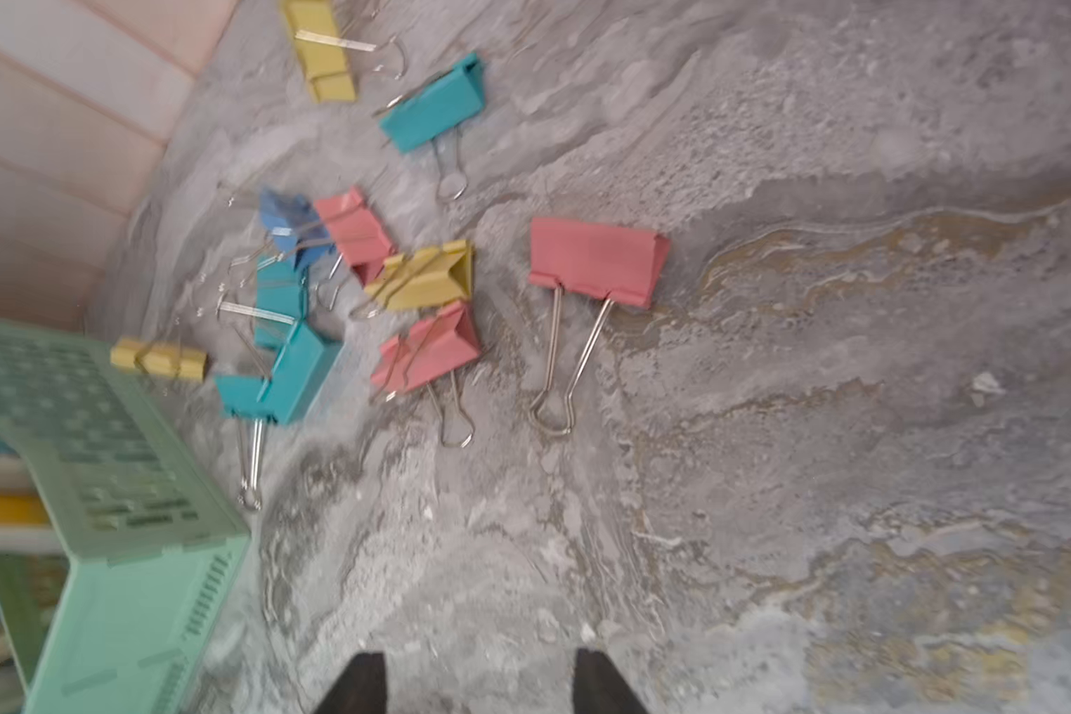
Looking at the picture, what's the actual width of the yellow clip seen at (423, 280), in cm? It's about 2.7 cm across.
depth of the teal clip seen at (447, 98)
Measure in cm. It's roughly 22.4 cm from the lens.
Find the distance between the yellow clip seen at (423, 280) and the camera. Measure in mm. Depth: 223 mm.
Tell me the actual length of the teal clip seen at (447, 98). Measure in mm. That's around 53 mm.
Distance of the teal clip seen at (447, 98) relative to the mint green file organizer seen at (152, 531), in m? Just about 0.262 m.
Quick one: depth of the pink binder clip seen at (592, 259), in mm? About 184 mm.
